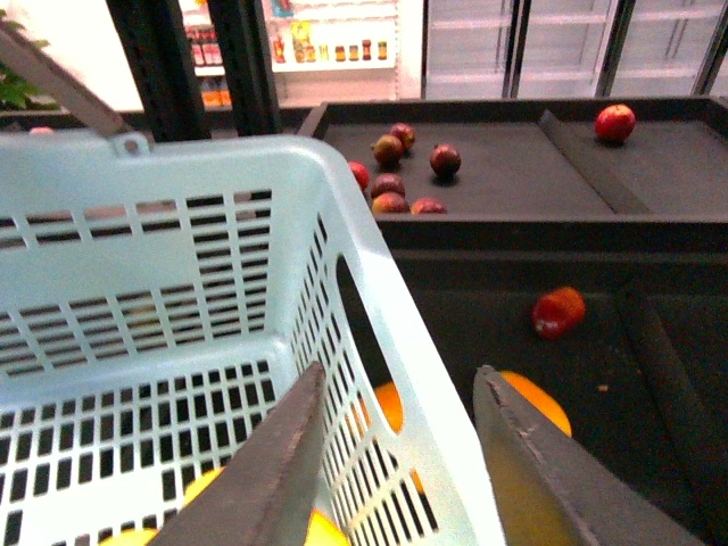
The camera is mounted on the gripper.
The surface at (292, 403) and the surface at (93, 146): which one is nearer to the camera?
The surface at (292, 403)
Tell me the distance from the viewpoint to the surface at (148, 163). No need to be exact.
Approximately 10 inches
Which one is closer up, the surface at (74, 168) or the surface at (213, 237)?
The surface at (74, 168)
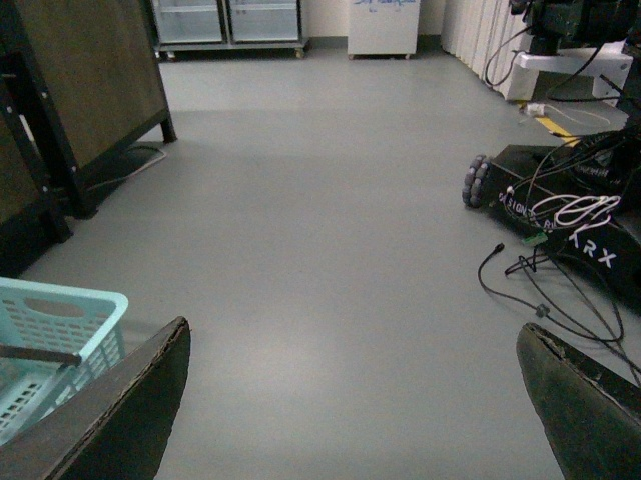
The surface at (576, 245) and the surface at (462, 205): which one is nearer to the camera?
The surface at (576, 245)
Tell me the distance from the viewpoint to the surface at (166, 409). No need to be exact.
Approximately 3 inches
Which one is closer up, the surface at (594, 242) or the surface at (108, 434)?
The surface at (108, 434)
